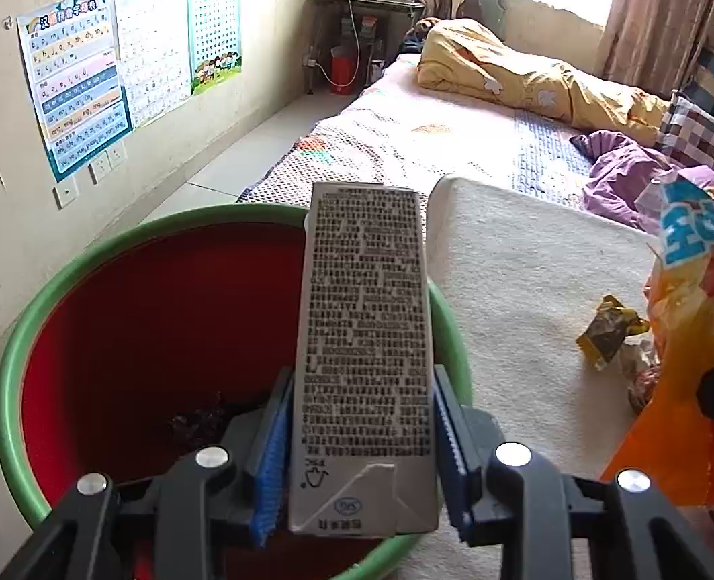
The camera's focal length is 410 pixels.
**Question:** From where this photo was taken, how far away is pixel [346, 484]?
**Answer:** 9.0 cm

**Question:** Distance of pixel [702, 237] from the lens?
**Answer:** 10.4 cm

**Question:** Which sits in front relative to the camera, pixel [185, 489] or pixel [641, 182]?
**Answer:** Pixel [185, 489]

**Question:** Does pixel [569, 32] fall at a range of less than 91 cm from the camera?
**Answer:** No

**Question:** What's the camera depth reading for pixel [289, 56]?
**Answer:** 220.3 cm

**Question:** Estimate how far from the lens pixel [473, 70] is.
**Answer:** 144.8 cm

